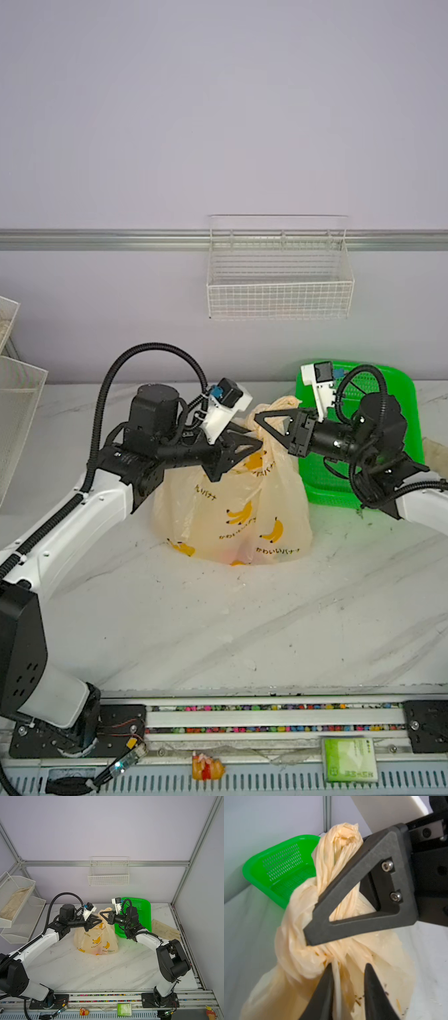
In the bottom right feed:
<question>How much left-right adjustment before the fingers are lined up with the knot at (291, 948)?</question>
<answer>33 mm left</answer>
